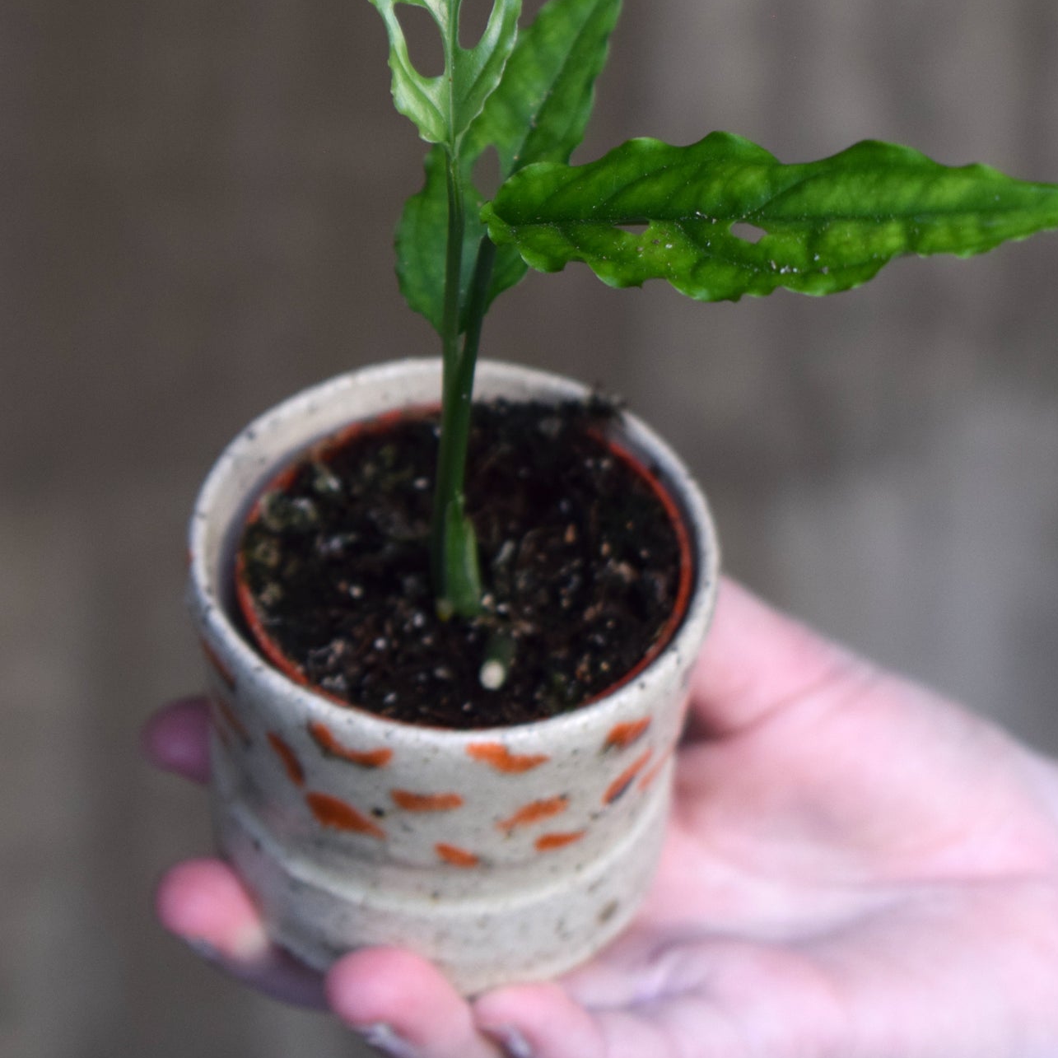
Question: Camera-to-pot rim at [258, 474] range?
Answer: 0.347 meters

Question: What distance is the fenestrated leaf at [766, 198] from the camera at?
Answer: 0.265 meters

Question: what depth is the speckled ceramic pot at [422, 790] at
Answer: 0.303 meters

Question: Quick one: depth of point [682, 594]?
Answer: 0.325 meters

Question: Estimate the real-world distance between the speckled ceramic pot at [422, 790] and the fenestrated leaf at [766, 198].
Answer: 0.098 meters

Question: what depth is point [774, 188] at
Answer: 0.265 meters

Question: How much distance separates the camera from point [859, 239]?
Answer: 0.258 meters

